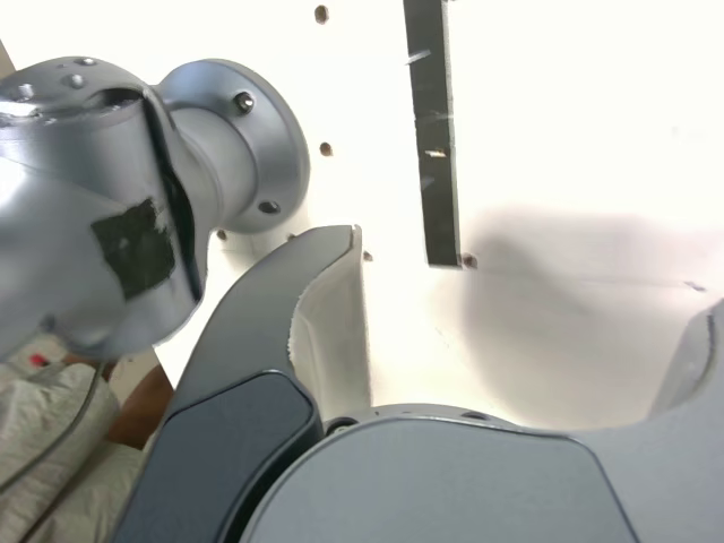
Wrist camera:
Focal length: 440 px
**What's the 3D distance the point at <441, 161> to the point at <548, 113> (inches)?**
about 2.1 inches

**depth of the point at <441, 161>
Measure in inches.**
about 9.1 inches

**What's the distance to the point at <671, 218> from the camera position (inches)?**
about 8.1 inches

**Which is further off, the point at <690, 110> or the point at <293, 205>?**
the point at <293, 205>

